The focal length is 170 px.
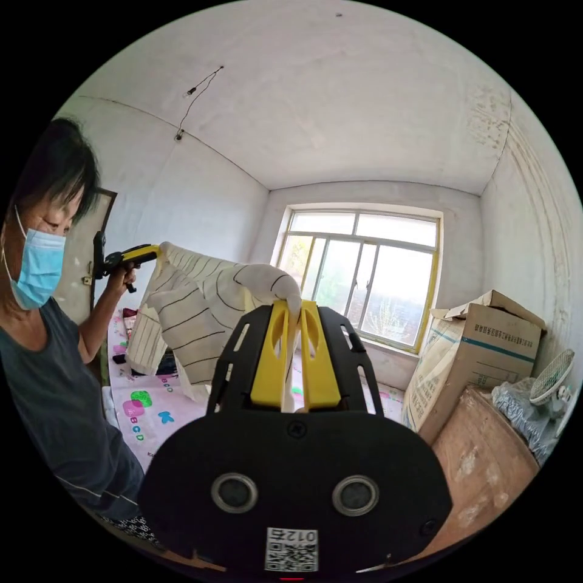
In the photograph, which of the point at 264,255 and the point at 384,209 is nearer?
the point at 384,209

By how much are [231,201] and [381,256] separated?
265.5 cm

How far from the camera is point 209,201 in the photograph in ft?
7.607

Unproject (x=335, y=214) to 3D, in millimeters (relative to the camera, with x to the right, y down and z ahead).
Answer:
(751, -1439, 2763)

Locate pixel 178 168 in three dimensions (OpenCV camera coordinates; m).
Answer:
(-1.682, -1.868, 1.728)

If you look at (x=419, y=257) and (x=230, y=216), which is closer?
(x=419, y=257)

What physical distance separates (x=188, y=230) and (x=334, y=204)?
2.374 m

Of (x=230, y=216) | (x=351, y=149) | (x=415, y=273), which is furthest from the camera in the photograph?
(x=230, y=216)

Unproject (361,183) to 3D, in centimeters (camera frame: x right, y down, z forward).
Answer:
(109.7, -179.6, 225.3)

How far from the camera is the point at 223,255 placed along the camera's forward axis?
2801mm

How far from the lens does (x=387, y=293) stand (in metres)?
2.228

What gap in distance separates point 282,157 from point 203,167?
126.8 cm

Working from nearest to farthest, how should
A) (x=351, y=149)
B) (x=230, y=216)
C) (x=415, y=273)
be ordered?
(x=351, y=149)
(x=415, y=273)
(x=230, y=216)

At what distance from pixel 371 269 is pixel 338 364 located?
260.3cm

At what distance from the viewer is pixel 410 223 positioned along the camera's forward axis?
2.093 m

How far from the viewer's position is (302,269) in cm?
301.0

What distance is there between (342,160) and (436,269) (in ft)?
6.650

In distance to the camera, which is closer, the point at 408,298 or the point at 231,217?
the point at 408,298

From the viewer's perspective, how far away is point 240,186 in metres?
2.678

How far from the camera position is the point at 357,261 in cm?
247.8

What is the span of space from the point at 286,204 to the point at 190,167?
6.043 ft

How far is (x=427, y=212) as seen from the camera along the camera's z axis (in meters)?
1.807

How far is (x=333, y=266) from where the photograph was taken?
106.43 inches
